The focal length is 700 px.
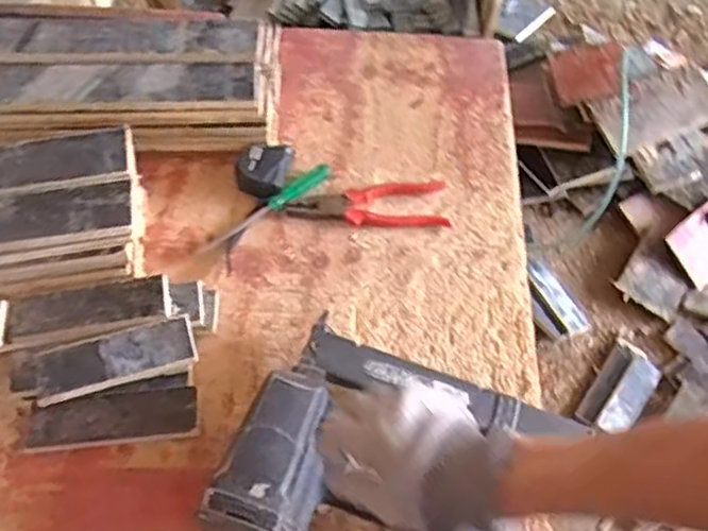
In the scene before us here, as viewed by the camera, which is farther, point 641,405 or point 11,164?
point 641,405

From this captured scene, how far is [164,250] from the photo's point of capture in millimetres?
791

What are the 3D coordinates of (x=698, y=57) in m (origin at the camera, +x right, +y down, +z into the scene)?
(0.925, -0.557, 1.882)

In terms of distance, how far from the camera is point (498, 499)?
18.22 inches

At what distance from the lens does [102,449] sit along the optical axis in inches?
26.59

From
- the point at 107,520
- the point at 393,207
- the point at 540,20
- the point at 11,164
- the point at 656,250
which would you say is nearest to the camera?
the point at 107,520

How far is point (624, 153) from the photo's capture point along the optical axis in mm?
1481

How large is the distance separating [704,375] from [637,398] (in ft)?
0.514

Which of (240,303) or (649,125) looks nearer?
(240,303)

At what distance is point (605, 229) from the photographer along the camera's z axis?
1.587 m

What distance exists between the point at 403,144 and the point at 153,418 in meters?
0.446

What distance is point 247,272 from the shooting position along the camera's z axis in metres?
0.783

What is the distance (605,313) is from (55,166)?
1.157m

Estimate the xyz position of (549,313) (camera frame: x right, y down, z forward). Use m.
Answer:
(0.404, 0.100, 1.454)

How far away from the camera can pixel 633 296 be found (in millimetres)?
1519

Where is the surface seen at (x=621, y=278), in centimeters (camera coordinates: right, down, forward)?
(58.3, 2.9, 153.0)

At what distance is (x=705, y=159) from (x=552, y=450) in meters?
1.394

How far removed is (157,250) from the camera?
0.790 meters

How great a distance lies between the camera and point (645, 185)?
1.577 meters

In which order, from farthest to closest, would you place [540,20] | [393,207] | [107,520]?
1. [540,20]
2. [393,207]
3. [107,520]

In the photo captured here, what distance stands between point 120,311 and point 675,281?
4.132 feet

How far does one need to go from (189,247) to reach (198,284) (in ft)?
0.219

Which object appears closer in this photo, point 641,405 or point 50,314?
point 50,314
